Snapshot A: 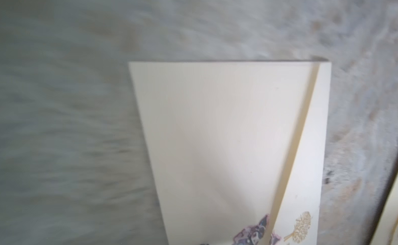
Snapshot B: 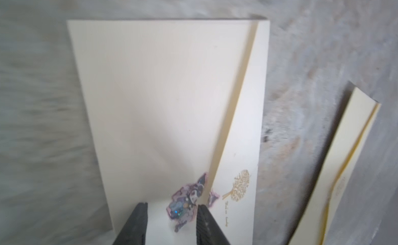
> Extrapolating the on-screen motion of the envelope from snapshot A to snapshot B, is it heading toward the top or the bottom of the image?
the top
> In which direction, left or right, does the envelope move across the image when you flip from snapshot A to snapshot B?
left
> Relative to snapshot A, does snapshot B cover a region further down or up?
down
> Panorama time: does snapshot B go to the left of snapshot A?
no
